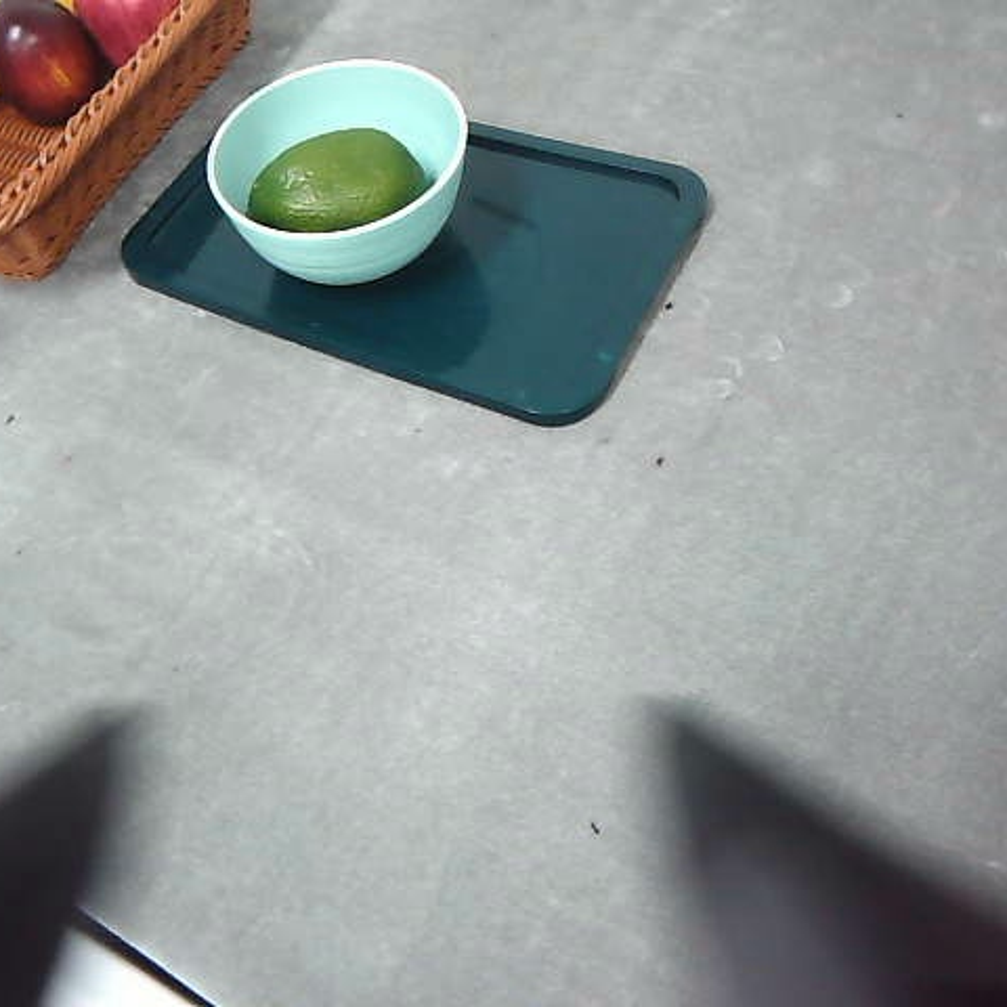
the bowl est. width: 116 millimetres
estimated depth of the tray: 443 millimetres
